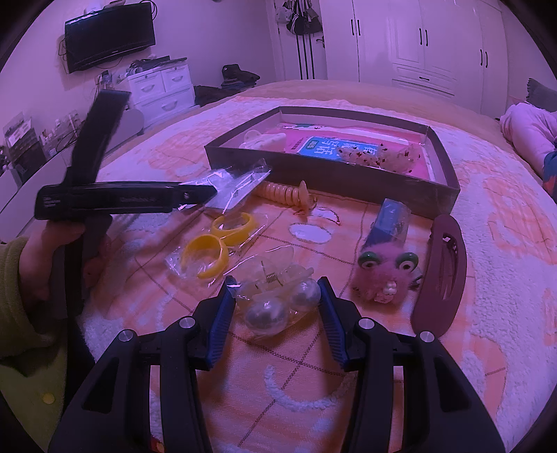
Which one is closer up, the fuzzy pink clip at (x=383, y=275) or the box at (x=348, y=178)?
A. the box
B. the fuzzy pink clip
B
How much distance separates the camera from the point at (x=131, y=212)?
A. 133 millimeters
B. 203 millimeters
A
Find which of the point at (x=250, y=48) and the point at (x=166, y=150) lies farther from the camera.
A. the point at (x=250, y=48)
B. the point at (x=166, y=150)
A
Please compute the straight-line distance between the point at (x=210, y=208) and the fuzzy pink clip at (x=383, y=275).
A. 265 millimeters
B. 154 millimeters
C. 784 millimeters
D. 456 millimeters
B
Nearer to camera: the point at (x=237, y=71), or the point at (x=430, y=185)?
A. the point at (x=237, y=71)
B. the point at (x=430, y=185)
B
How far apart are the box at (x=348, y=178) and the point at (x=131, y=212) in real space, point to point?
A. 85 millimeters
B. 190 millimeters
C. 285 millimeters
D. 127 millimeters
B
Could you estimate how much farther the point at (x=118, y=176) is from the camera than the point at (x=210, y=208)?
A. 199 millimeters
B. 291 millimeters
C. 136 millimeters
C
